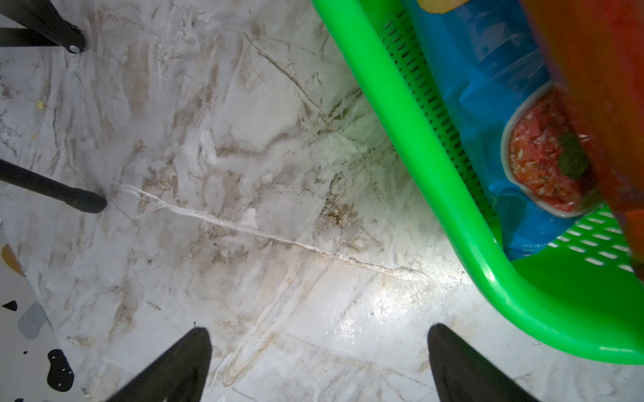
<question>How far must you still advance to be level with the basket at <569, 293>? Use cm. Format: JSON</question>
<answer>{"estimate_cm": 2.1}</answer>
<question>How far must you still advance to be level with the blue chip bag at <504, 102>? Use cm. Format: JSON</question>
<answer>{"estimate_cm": 6.5}</answer>
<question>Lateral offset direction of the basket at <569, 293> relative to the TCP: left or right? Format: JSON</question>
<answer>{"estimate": "right"}</answer>
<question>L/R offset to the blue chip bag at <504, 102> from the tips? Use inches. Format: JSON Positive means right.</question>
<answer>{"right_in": 3.8}</answer>
